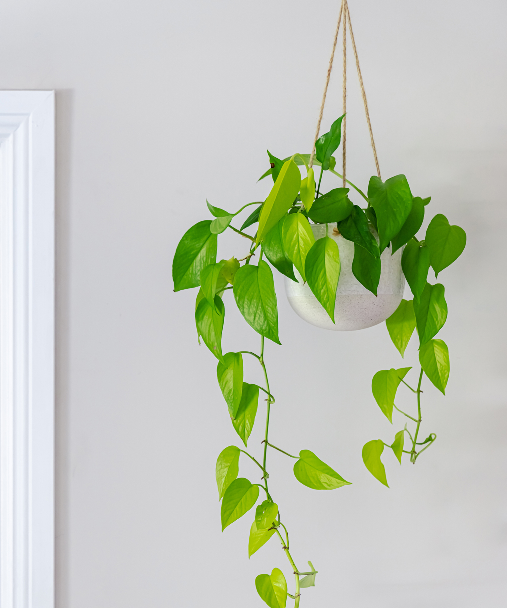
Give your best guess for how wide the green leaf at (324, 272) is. 4.1 cm
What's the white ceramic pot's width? 15.6 cm
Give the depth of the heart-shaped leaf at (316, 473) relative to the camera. 89.3 cm
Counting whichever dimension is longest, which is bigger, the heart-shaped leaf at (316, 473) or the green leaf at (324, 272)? the green leaf
